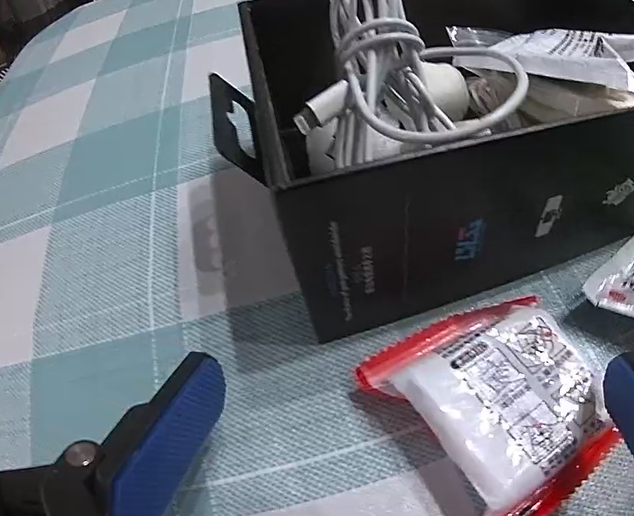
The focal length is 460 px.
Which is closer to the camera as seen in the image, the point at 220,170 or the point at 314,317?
the point at 314,317

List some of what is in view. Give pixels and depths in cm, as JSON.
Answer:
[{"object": "black box", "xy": [493, 213], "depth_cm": 11.9}, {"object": "red-edged white packet", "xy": [507, 413], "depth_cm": 10.6}, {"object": "silver-white packet", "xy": [567, 50], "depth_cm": 13.3}]

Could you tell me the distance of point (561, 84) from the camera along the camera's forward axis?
0.130m

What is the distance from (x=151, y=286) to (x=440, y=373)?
120mm

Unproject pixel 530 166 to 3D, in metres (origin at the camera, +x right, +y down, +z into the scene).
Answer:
(0.055, -0.024, 0.108)

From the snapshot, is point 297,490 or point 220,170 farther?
point 220,170

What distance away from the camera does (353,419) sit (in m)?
0.137

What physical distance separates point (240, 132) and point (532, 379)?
0.117 m

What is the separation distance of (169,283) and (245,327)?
40 millimetres

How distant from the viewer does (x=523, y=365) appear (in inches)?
4.44

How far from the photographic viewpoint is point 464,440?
0.105m

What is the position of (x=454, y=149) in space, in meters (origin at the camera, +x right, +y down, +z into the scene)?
(0.031, -0.025, 0.098)

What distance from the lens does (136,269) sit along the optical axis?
184 mm

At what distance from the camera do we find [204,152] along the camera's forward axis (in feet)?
0.732

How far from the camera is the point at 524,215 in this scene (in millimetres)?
124

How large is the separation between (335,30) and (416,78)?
0.136ft

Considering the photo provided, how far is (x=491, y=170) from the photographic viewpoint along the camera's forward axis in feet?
0.347

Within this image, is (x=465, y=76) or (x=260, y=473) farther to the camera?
(x=465, y=76)
